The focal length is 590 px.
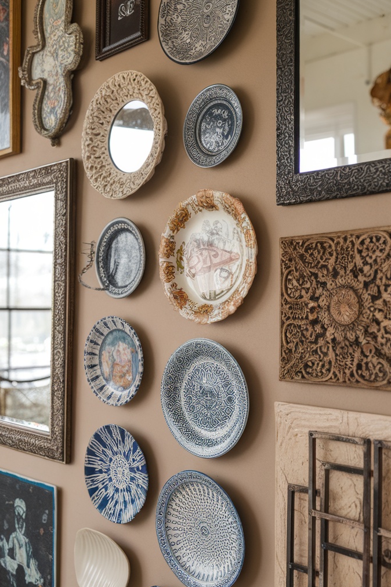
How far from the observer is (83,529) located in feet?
5.62

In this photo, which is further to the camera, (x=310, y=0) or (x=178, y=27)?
(x=178, y=27)

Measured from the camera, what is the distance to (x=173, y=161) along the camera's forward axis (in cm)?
155

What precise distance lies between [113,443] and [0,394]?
648mm

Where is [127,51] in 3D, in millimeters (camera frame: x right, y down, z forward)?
(-191, -685, 1698)

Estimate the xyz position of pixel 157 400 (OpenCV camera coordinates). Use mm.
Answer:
(-100, 282, 1560)

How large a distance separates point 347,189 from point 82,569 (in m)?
1.31

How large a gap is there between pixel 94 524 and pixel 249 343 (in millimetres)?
790

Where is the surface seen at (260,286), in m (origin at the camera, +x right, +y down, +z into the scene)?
(0.15, -0.02, 1.34)

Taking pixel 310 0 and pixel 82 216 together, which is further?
pixel 82 216

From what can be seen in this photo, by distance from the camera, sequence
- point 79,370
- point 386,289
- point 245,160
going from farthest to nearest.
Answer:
point 79,370, point 245,160, point 386,289

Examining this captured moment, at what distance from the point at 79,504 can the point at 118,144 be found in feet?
3.49

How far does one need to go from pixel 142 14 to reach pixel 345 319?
1.03 metres

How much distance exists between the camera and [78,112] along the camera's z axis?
1843mm

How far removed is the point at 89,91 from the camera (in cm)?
181

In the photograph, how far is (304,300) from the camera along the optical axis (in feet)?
4.02

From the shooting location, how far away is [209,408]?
1.41 m

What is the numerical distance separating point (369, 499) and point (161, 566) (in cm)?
67

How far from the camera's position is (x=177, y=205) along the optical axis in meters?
1.53

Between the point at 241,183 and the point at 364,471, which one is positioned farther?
the point at 241,183

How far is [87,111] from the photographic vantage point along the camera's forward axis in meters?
1.73

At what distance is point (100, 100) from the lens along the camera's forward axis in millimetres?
1705

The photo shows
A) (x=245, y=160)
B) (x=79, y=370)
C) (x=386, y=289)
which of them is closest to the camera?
(x=386, y=289)
